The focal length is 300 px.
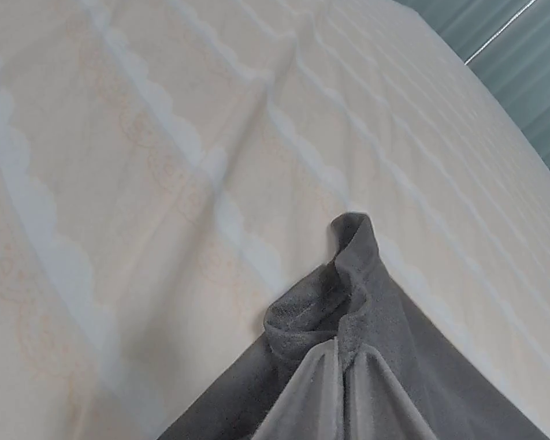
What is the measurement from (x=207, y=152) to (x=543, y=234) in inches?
21.43

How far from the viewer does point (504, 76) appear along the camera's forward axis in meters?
0.992

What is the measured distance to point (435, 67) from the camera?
537 mm

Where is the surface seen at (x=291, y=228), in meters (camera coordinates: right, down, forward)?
(0.009, 0.005, 0.161)

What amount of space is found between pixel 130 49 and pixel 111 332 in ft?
0.527

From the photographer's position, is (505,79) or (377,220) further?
(505,79)

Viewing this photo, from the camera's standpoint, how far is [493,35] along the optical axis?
0.942 meters

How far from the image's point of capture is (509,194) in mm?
377

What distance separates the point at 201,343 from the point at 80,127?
11.1 centimetres

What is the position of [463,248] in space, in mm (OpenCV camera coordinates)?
(166, 28, 233)

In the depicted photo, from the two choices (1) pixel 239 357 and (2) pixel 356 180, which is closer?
(1) pixel 239 357

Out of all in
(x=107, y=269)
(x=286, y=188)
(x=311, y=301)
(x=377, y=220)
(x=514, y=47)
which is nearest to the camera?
(x=107, y=269)

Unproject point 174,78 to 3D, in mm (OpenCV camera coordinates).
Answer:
(-64, -84, 171)

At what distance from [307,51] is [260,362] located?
0.275 metres

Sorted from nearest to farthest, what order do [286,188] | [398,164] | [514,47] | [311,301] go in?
1. [311,301]
2. [286,188]
3. [398,164]
4. [514,47]

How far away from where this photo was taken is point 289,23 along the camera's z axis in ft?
0.937

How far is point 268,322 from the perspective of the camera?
0.125 meters

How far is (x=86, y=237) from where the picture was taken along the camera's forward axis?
112mm

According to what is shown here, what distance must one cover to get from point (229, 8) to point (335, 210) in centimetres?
22.1

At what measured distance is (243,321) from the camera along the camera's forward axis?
0.416 ft

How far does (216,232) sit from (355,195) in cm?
10.2

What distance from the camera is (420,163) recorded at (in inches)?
10.54

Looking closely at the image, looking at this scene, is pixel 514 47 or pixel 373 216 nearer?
pixel 373 216
